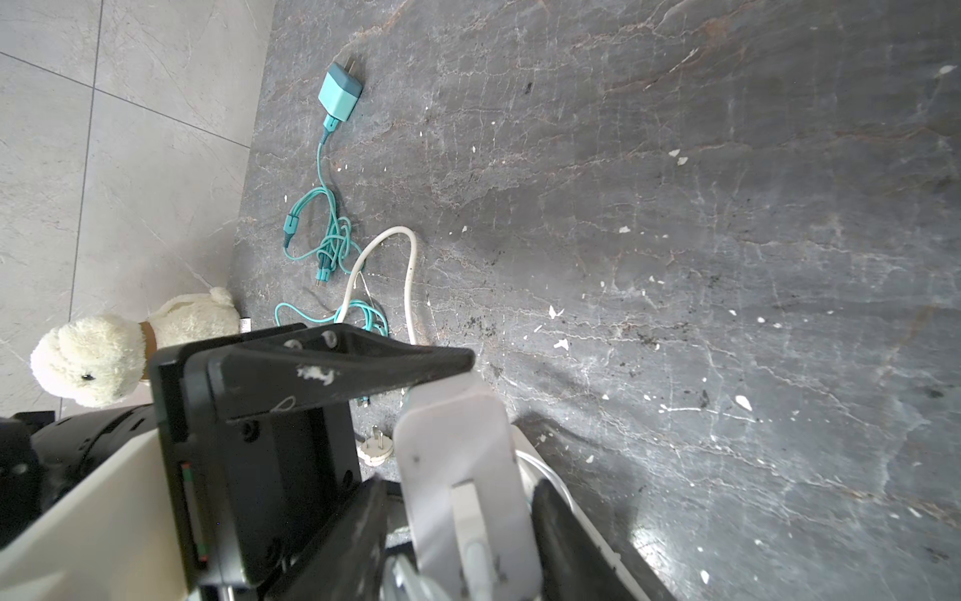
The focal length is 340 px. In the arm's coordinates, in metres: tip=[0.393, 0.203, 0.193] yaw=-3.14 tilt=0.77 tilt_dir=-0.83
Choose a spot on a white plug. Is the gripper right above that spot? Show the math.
White plug: pixel (457, 457)
Going straight down, the gripper lands at: (600, 394)
Offset right in the picture ≈ 0.007 m, ignoring height (the point only appears left of the landing spot because of the viewpoint)
Offset up in the picture ≈ 0.015 m, ignoring height (the point only appears below the landing spot because of the viewpoint)
Picture right, in the arm's axes = (cos(yaw), sin(yaw)) = (cos(-3.14), sin(-3.14)) = (-1.000, -0.002)
Picture up, in the arm's axes = (-sin(yaw), cos(yaw)) = (0.002, -1.000)
Move = offset right * picture right + offset up * picture up = 0.007 * (-1.000, -0.002) + 0.015 * (0.002, -1.000) = (-0.007, -0.015) m
Target = tip + move = (0.393, 0.203) + (-0.007, -0.015) = (0.386, 0.188) m
Length of the move = sqrt((-0.007)^2 + (-0.015)^2) = 0.017 m
Lined up (within 0.02 m)? 0.017 < 0.02, so yes
